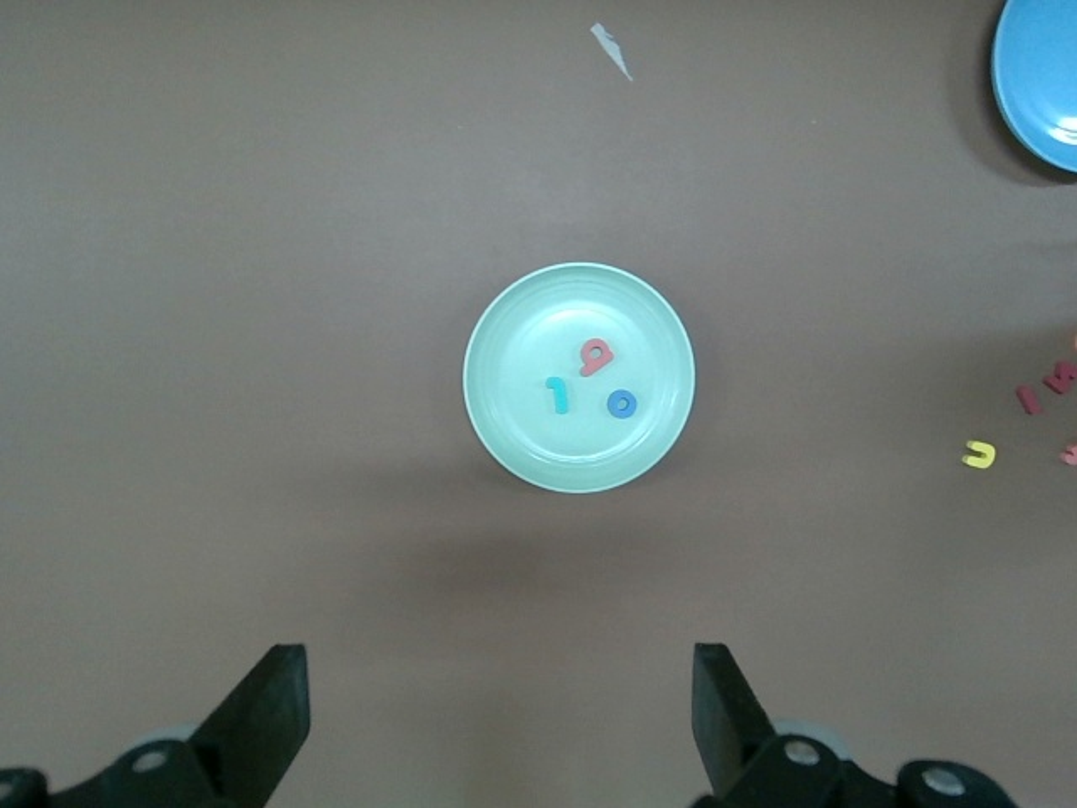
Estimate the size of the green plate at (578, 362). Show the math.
Real size ≈ 19.7 cm
Opposite edges: (498, 459), (661, 296)
Size in pixels = √((661 - 498)² + (459 - 296)²) = 231 px
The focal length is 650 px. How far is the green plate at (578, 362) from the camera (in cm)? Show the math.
Depth = focal length · real size / size in pixels = 650 · 19.7 / 231 = 55.4 cm
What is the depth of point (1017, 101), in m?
0.547
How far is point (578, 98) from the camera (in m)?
0.547
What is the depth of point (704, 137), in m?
0.555
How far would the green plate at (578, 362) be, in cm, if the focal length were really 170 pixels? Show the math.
Depth = focal length · real size / size in pixels = 170 · 19.7 / 231 = 14.5 cm
